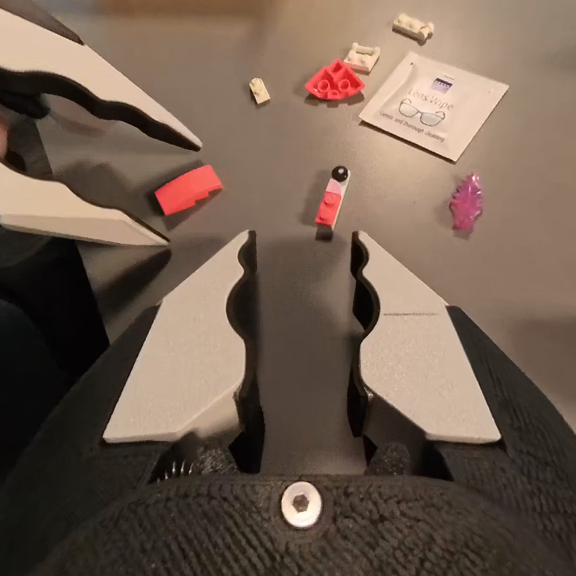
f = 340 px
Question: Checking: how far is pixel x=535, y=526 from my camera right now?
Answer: 5.2 cm

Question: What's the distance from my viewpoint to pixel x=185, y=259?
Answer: 17.8 cm

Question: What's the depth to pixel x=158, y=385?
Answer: 7.5 cm

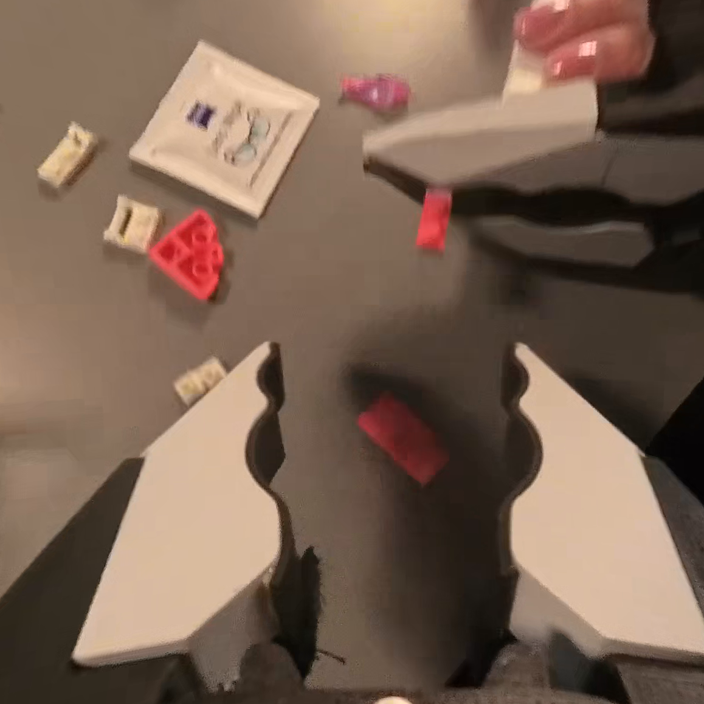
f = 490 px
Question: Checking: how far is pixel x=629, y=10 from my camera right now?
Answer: 12.8 cm

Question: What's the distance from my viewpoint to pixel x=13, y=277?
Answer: 18.4 cm

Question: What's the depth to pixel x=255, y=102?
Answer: 20.2 cm

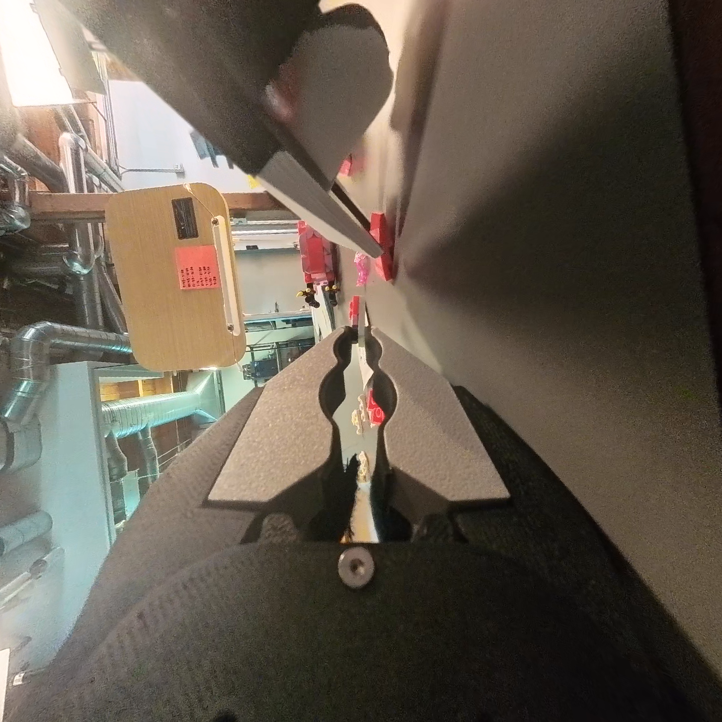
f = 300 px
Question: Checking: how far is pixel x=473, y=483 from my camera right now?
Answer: 6.8 cm

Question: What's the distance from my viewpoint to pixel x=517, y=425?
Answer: 8.1 cm

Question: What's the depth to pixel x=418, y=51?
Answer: 11.0 cm

